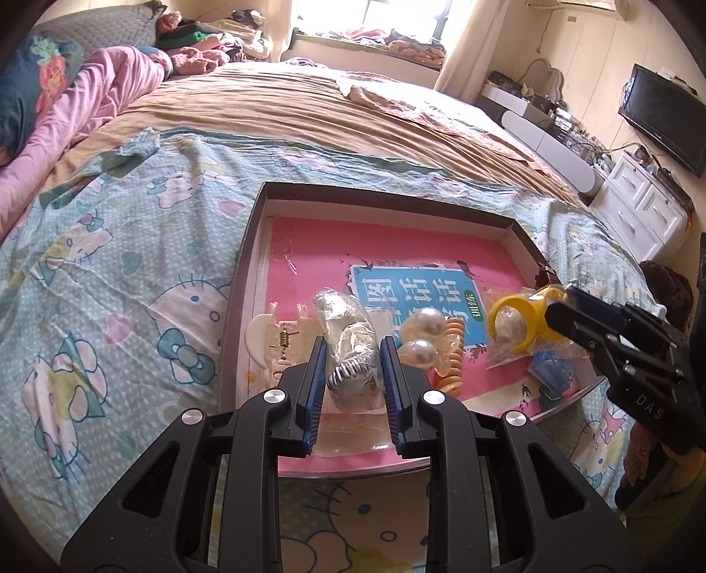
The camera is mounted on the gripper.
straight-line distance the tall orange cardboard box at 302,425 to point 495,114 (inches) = No tall orange cardboard box visible.
